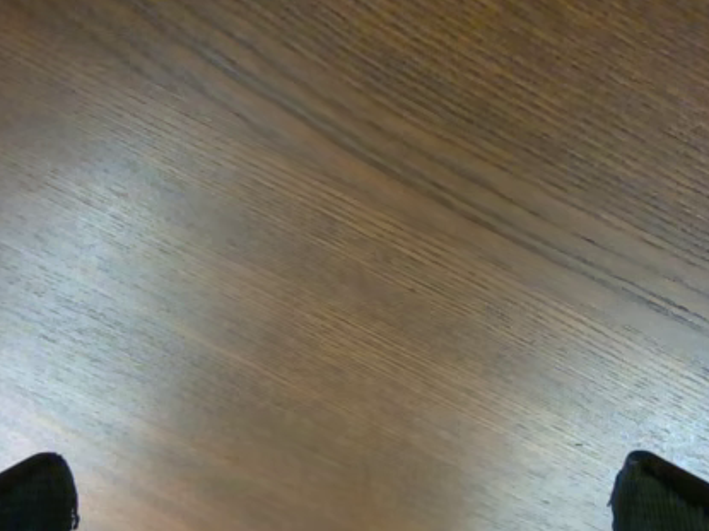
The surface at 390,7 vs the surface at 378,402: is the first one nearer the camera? yes
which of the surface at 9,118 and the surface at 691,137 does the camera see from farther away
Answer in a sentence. The more distant is the surface at 9,118.
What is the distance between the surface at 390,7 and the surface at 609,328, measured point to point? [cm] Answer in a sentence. It's about 12.8 cm.
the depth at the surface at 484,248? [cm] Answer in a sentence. That's 18.9 cm.
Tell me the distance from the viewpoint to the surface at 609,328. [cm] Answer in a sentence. It's roughly 19.3 cm from the lens.
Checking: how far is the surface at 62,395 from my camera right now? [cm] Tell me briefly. 29.0 cm.
